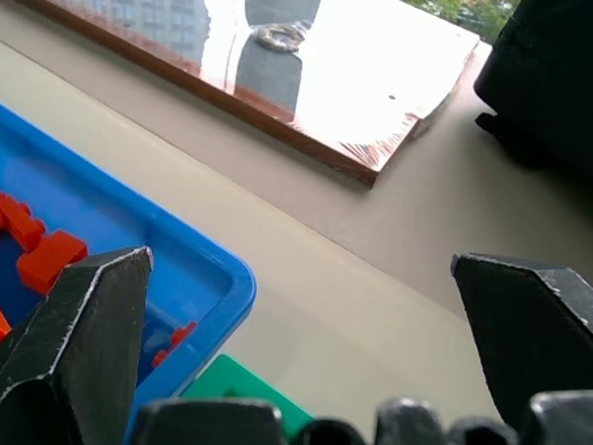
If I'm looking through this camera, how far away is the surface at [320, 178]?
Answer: approx. 0.344 m
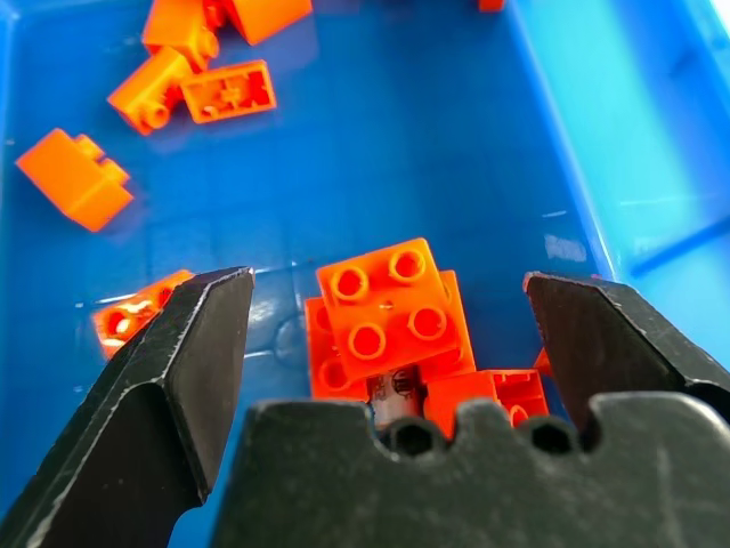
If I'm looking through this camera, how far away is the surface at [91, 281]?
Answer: approx. 0.152 m
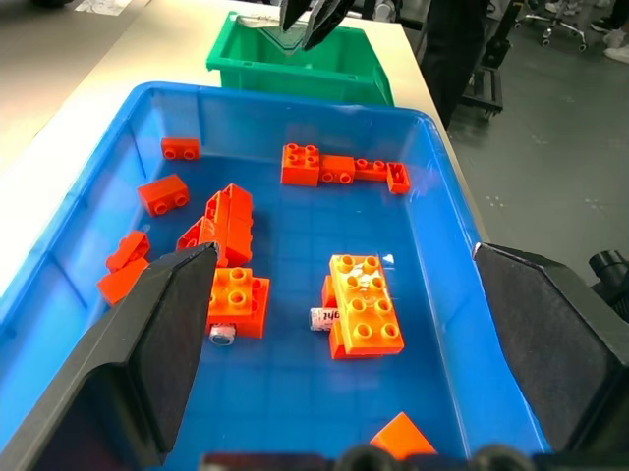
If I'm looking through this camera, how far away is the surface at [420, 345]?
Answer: approx. 0.232 m
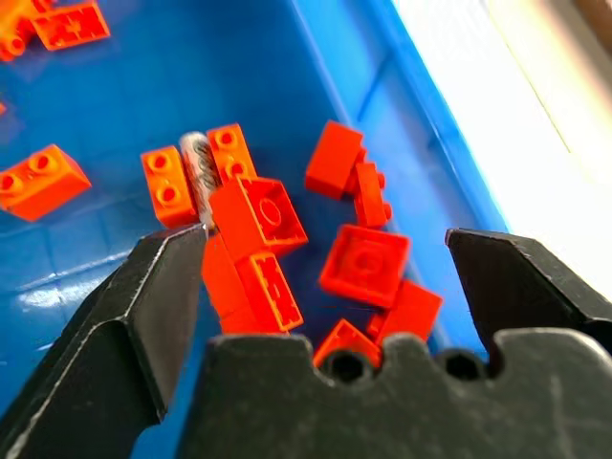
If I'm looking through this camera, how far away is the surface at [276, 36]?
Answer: approx. 0.202 m
